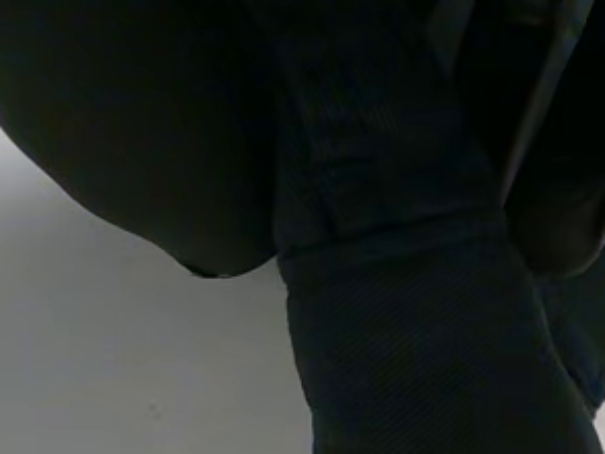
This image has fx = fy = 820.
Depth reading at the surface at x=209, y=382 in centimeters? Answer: It's about 15.8 cm away.
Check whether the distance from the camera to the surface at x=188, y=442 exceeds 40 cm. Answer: No
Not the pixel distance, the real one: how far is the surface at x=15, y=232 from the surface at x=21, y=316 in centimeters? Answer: Best guess: 1.6 cm.
